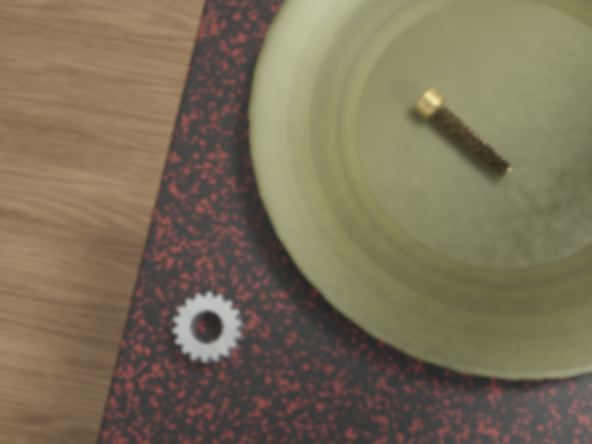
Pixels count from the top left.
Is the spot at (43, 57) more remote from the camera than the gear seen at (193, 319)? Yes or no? Yes
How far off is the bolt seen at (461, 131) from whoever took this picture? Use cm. 34.0
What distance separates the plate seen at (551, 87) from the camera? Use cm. 35.3
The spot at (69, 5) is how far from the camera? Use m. 1.235
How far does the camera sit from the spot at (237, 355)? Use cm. 33.5
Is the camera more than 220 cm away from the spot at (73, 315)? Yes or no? No
